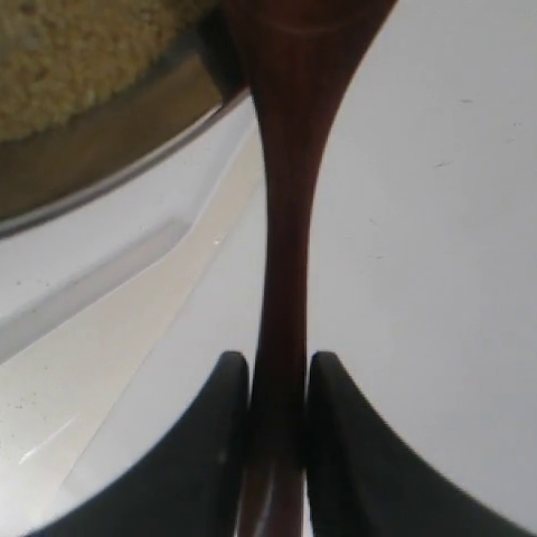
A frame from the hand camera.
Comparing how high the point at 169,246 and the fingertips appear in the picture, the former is higher.
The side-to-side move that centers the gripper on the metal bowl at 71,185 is 3.2 centimeters left.
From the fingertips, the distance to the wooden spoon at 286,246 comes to 3.4 centimeters.
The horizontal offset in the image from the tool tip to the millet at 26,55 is 3.5 centimeters left.
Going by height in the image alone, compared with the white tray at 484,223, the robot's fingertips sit lower.
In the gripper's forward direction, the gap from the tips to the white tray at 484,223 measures 27.1 centimeters.
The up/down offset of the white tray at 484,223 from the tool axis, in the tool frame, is 5.1 centimeters down.
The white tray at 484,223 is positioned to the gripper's right.
